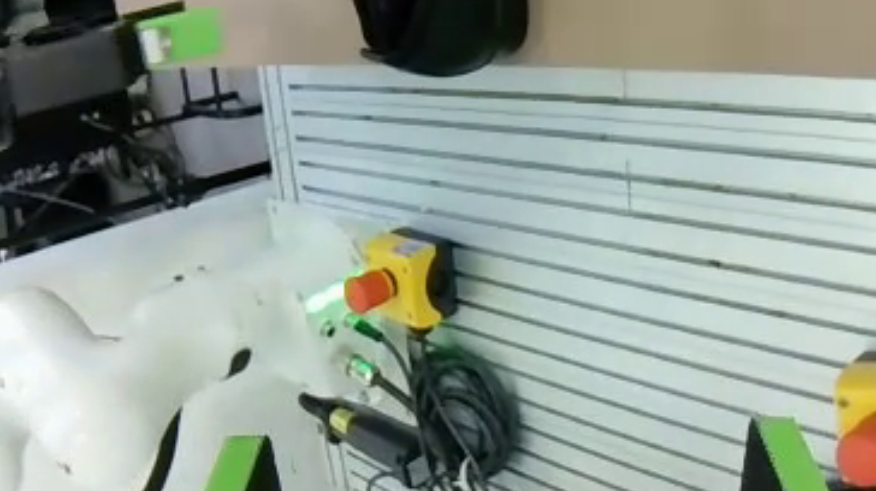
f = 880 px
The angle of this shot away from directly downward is 52 degrees.
